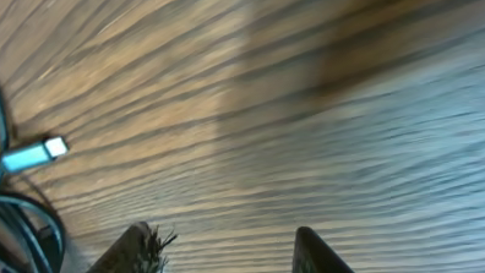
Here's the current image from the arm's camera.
(1) Report fingertip-to-blue-tongued USB plug at (x=33, y=156) range.
Solution: 11.4 centimetres.
